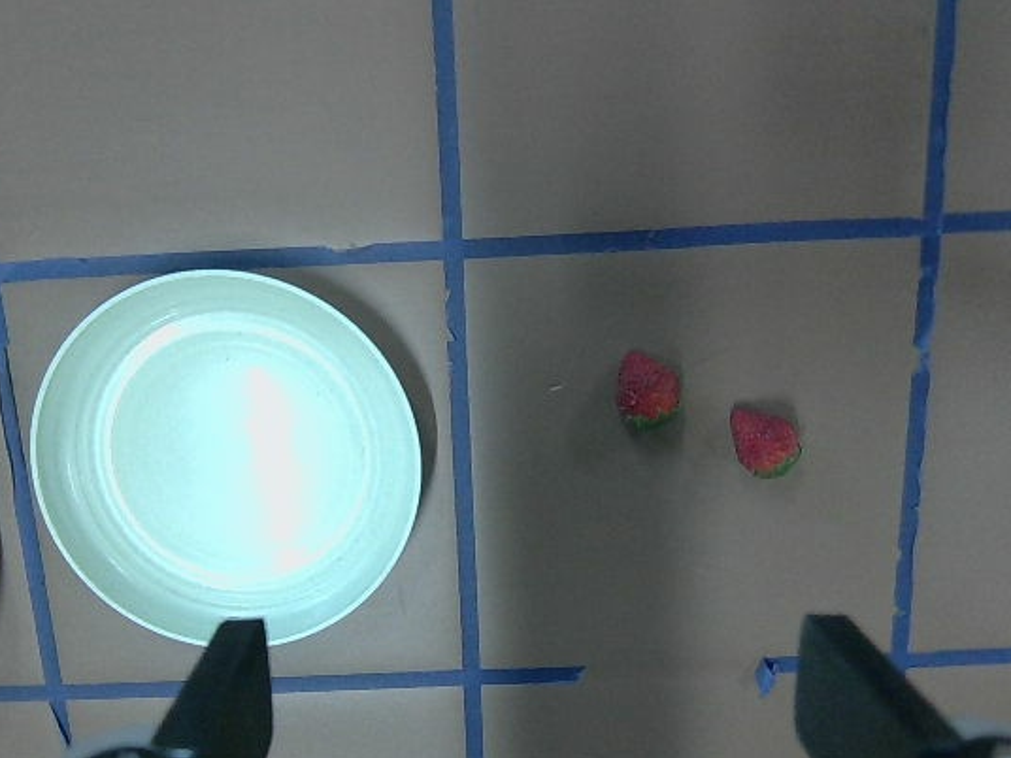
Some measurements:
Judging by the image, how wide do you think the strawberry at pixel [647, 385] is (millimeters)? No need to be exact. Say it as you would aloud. thirty millimetres
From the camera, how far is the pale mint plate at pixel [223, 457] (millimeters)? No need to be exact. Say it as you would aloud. four hundred sixty-two millimetres
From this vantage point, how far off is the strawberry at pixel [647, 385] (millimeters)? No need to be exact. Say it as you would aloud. four hundred thirty-one millimetres
